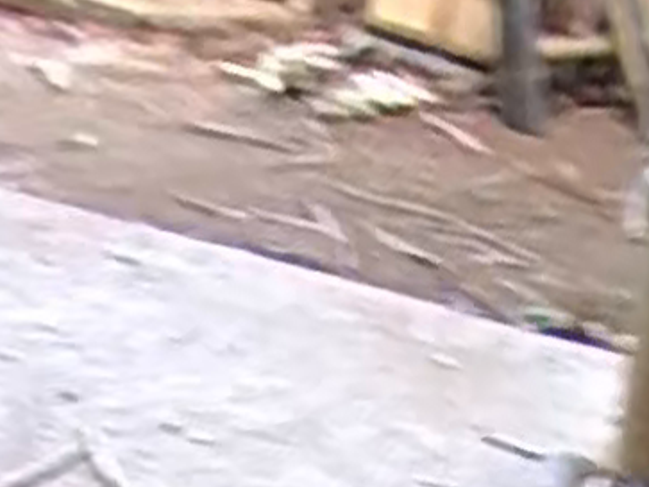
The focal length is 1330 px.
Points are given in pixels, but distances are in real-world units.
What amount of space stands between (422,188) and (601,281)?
0.41 m

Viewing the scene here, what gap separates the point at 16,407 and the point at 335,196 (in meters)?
1.27

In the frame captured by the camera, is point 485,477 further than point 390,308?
No

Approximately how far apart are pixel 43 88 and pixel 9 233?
3.895 ft

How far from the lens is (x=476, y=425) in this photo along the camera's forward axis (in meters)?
1.39

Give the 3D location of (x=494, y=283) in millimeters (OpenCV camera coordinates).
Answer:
(285, 67, 2212)

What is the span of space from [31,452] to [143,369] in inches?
9.28

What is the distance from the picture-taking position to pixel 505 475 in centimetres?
126.8

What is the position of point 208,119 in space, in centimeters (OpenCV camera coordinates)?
(-24.2, -25.9, 282.2)

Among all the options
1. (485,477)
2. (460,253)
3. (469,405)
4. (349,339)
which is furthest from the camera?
(460,253)

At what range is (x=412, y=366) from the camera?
1.55m

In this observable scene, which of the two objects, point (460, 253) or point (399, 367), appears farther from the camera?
point (460, 253)

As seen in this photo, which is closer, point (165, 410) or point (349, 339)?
point (165, 410)

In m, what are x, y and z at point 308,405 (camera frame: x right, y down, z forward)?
(-0.017, 0.174, 1.427)

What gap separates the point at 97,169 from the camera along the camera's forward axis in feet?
8.90

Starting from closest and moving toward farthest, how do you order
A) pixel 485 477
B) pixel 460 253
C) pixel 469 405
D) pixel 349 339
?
1. pixel 485 477
2. pixel 469 405
3. pixel 349 339
4. pixel 460 253

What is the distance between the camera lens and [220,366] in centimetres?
147.9

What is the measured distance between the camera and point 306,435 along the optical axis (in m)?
1.35

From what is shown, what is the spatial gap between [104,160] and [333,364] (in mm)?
1330

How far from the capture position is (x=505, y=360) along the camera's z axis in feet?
5.00

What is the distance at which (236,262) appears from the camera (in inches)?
70.76

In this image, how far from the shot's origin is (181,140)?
9.194ft

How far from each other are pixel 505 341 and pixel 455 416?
26.0cm
